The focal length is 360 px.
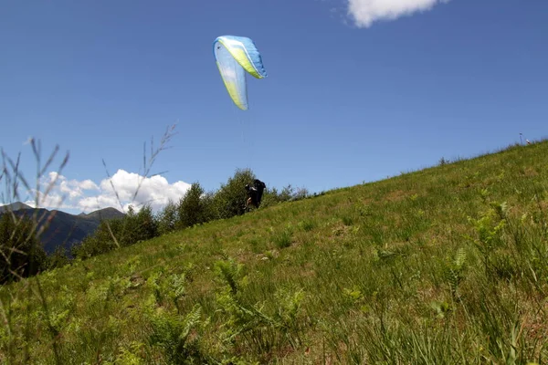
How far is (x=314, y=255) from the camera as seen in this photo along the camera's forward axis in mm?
7160

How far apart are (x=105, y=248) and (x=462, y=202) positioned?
2815 inches

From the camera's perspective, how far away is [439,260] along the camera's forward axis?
277cm

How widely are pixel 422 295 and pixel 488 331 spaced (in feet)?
3.78

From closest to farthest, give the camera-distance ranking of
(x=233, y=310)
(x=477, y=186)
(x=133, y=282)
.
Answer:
1. (x=233, y=310)
2. (x=133, y=282)
3. (x=477, y=186)

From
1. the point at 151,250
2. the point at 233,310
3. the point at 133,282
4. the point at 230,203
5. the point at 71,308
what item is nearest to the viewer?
the point at 233,310

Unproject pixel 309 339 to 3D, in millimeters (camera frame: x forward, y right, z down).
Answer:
(2879, 284, 1274)

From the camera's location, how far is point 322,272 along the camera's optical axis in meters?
5.37

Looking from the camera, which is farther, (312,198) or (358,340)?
(312,198)

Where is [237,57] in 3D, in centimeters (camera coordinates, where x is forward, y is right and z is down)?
(1427, -145, -504)

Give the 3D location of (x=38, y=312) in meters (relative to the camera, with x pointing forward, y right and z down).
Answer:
(5.62, -3.71, 2.05)

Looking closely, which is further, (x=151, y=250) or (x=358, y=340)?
(x=151, y=250)

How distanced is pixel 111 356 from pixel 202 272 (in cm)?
515

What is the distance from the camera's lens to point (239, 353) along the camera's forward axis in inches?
120

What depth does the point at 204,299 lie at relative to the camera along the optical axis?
5.18 meters

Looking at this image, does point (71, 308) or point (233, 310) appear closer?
point (233, 310)

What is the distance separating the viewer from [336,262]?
5.83 meters

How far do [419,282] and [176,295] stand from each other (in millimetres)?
2789

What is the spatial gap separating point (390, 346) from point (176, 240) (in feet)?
49.0

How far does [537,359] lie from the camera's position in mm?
1728

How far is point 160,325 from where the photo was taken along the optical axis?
2600 mm

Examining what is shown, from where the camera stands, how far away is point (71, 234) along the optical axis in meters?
2.09

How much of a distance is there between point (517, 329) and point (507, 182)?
9182mm
